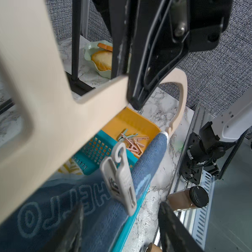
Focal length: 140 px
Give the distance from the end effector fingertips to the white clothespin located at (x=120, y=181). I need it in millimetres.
17 millimetres
